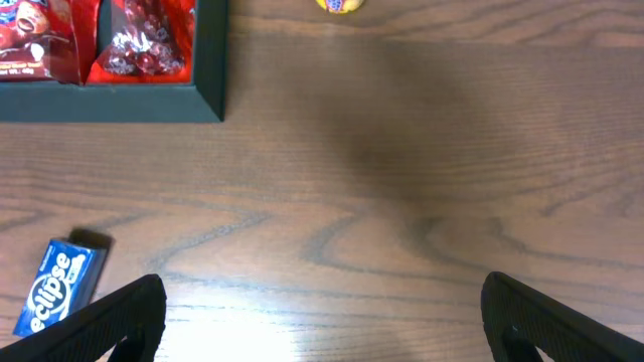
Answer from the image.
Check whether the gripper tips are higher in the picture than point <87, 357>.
Yep.
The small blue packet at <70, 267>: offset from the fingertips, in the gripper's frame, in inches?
Left 7.9in / down 4.0in / forward 5.3in.
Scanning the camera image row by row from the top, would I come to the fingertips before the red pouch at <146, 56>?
Nope.
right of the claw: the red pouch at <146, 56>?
Nope.
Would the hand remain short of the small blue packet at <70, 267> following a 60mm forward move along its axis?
Yep.
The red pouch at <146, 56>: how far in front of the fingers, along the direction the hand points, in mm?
221mm.
